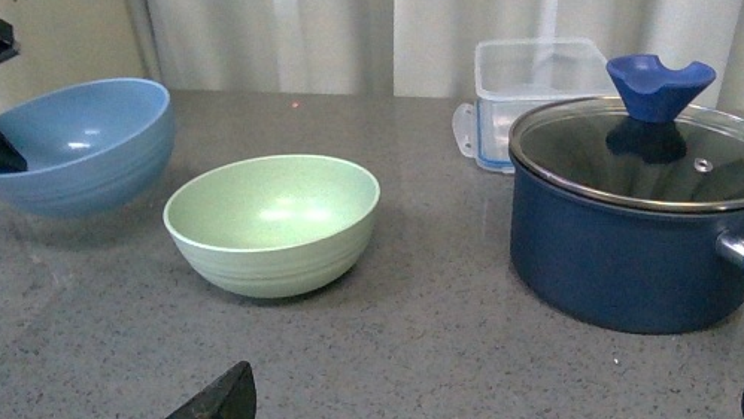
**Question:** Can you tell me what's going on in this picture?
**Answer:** A blue bowl is held at the left by a black gripper above a speckled grey surface, with a green bowl, a lidded blue pot and a clear plastic container nearby.

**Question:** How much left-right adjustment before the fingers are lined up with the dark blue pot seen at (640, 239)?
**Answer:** right 3.9 inches

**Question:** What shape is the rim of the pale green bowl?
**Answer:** Round

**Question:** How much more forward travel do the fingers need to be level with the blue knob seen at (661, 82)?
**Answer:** 10.7 inches

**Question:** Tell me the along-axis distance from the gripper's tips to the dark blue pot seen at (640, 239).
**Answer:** 7.9 inches

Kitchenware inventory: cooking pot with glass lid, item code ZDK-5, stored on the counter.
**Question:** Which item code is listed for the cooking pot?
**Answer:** ZDK-5

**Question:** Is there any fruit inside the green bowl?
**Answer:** No, the green bowl looks empty.

